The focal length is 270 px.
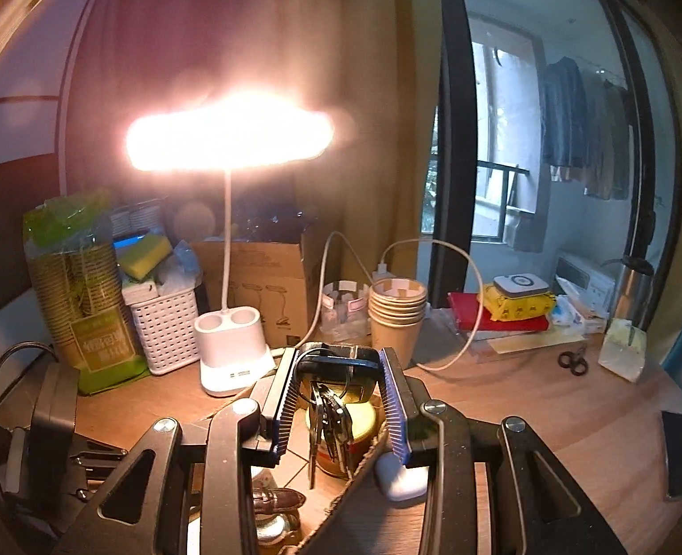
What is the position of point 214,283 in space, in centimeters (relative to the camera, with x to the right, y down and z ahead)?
(-18.5, 0.8, 37.1)

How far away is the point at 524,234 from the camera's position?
1.850 metres

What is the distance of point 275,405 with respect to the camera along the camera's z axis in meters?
0.080

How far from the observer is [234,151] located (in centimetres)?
18.0

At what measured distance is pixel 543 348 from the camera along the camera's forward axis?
0.358m

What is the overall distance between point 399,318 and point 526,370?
227 millimetres

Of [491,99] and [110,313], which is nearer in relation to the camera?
[110,313]

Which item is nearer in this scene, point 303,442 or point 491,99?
point 303,442

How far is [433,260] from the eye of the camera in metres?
0.613

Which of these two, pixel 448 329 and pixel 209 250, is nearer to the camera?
pixel 209 250

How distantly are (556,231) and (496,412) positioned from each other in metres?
2.278

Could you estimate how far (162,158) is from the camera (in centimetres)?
15.4

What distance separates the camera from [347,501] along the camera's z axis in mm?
182

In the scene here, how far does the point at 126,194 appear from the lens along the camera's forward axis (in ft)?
1.347

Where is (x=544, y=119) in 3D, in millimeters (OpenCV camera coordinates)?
(1230, -959, 1097)

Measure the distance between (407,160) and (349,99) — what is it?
134 millimetres

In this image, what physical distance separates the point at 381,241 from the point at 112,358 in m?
0.464

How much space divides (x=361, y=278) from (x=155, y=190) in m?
0.444

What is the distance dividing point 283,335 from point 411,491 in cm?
27.6

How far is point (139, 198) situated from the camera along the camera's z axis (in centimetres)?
42.6

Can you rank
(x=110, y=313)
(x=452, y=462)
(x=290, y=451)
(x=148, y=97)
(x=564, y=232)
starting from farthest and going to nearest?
(x=564, y=232) → (x=148, y=97) → (x=110, y=313) → (x=290, y=451) → (x=452, y=462)

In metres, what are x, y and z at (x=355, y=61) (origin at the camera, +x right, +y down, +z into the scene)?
(0.023, -0.331, 0.323)

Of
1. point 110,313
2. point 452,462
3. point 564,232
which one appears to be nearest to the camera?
point 452,462
